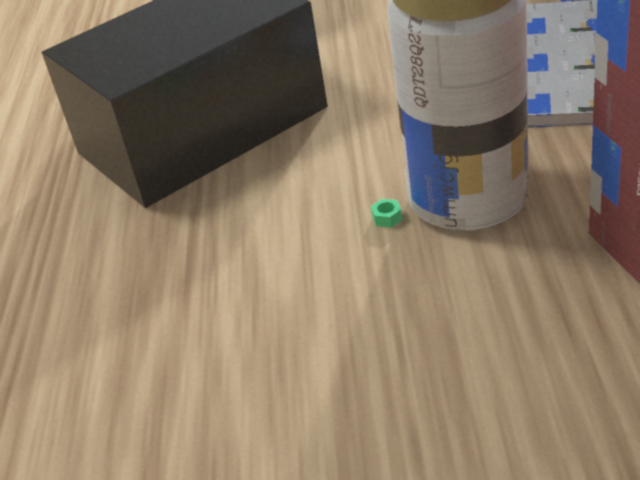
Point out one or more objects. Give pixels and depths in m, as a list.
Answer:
- box (186, 87): 0.609 m

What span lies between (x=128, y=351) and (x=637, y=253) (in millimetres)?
271

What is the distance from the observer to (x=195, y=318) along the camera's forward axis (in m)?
0.547

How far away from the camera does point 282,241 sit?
1.926 feet

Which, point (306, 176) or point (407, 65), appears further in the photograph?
point (306, 176)

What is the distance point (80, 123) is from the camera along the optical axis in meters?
0.651

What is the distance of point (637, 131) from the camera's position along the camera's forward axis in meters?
0.469

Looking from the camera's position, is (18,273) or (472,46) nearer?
(472,46)

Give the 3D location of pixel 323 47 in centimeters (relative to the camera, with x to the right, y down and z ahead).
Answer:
(0.3, -14.6, 75.8)

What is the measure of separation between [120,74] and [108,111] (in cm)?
2.6

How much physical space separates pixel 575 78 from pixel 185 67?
10.05 inches

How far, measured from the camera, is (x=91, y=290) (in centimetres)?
57.8

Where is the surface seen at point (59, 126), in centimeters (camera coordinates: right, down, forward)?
(-18.9, -8.2, 72.4)

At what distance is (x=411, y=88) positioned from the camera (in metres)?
0.518

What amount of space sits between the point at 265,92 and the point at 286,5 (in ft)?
0.187

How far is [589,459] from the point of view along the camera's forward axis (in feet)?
1.445

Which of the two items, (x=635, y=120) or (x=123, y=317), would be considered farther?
(x=123, y=317)

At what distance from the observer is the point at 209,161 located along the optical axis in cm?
64.6
